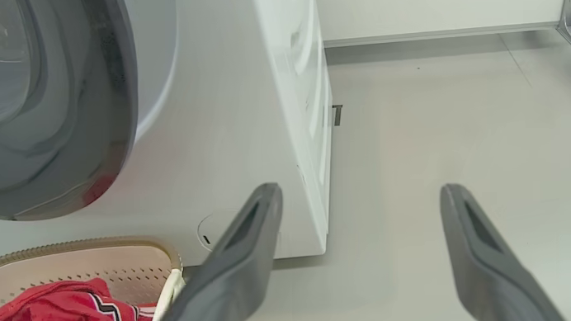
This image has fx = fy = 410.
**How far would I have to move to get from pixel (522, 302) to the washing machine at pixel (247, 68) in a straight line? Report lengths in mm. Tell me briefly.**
354 millimeters

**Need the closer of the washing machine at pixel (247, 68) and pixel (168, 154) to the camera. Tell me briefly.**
The washing machine at pixel (247, 68) is closer.

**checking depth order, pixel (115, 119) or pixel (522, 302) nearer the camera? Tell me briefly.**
It looks like pixel (522, 302) is nearer.

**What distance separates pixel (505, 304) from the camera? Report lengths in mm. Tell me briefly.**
About 71 millimeters from the camera.

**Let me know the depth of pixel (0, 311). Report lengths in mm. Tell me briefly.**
That's 385 millimeters.

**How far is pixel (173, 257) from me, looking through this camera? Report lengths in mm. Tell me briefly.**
Its depth is about 475 millimeters.

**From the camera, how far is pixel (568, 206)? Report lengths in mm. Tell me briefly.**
I'd estimate 581 millimeters.

